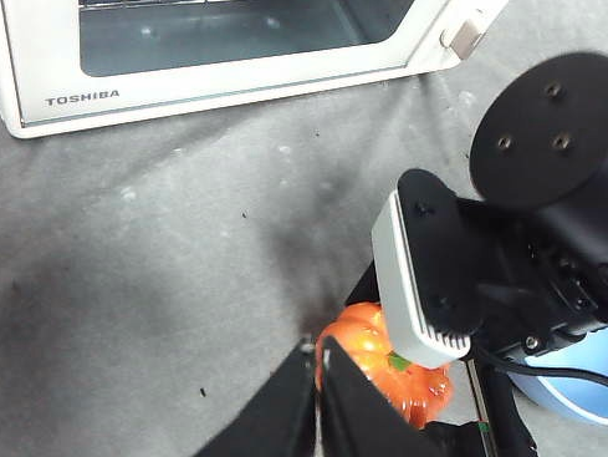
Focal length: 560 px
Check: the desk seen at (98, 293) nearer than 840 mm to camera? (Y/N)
Y.
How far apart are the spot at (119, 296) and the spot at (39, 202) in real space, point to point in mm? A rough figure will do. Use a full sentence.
distance from the spot at (119, 296) to the spot at (39, 202) is roughly 79 mm
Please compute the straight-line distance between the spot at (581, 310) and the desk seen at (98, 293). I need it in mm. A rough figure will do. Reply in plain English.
Straight-line distance, the spot at (581, 310) to the desk seen at (98, 293): 263 mm.
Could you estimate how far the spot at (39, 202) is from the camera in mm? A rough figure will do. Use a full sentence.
The camera's distance to the spot at (39, 202) comes out to 358 mm.
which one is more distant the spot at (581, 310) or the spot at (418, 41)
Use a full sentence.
Comparing how far the spot at (581, 310) and the spot at (418, 41) are from the camera, the farther is the spot at (418, 41).
